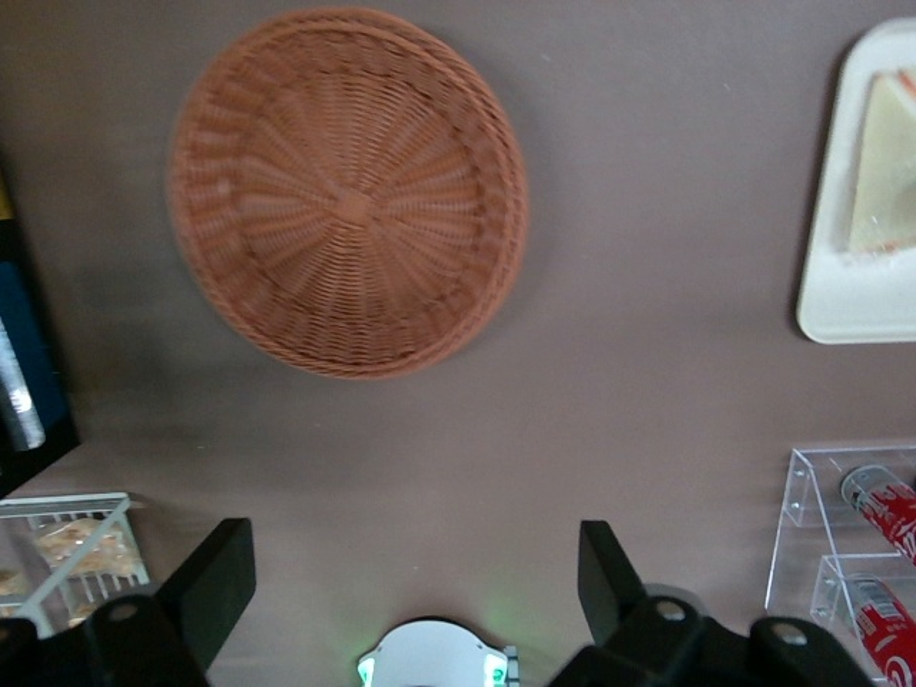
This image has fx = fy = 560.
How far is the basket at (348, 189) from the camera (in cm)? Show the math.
Physical size ≈ 28.9 cm
Edge pixels: (171, 193), (525, 193)
Size in pixels = 525 - 171 = 354 px
Depth = focal length × physical size / size in pixels = 560 × 28.9 / 354 = 45.7 cm
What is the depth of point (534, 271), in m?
0.518
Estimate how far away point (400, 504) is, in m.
0.620
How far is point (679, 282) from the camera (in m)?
0.517
